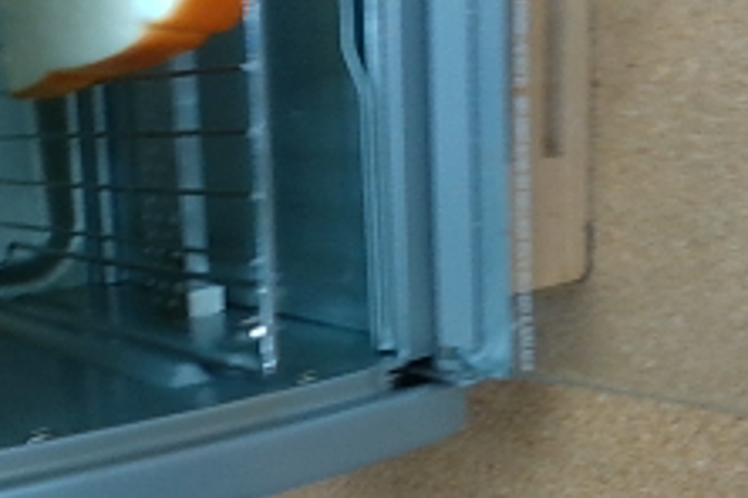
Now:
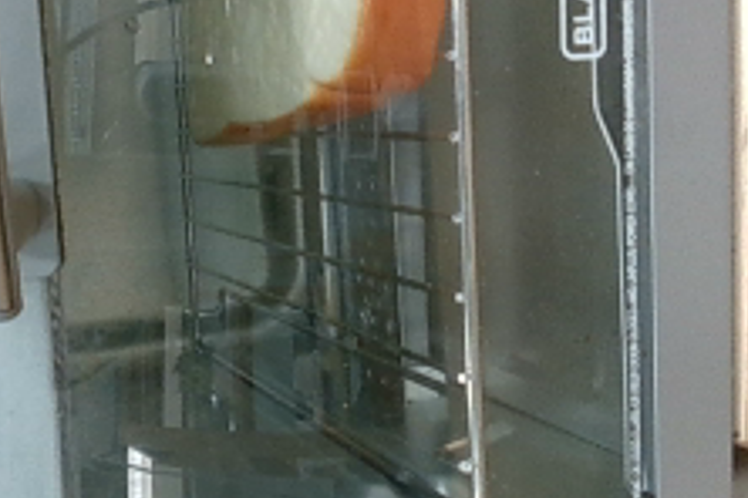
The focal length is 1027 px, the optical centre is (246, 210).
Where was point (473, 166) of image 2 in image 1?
[259, 92]
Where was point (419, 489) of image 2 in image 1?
[217, 364]
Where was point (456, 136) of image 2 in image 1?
[249, 65]
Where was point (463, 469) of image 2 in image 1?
[255, 335]
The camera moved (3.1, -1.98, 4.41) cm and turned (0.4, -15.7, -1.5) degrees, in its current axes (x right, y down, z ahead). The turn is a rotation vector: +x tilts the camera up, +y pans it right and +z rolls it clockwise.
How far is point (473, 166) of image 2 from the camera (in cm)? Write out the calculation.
Match in image 1: (259, 92)
Lens distortion: small
With the camera's turn undone = (259, 92) rotated by (-0.4, 15.7, 1.5) degrees = (552, 99)
Parallax in x = 552 − 473 = 79 px
Pixels from centre = 552 − 246 = 306 px
Depth = (focal length × move right − pixels from centre × move ahead) / parallax = (1027 × 3.1 − 306 × 4.41) / 79 = (3183.7 − 1349.46) / 79 = 1834.24 / 79 = 23.2 cm
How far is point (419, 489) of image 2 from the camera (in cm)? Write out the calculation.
Match in image 1: (217, 364)
Lens distortion: small
With the camera's turn undone = (217, 364) rotated by (-0.4, 15.7, 1.5) degrees = (499, 379)
Parallax in y = 379 − 489 = -110 px
Pixels from centre = 379 − 210 = 169 px
Depth = (focal length × move down − pixels from centre × move ahead) / parallax = (1027 × (-1.98) − 169 × 4.41) / (-110) = (-2033.46 − 745.29) / (-110) = -2778.75 / (-110) = 25.3 cm
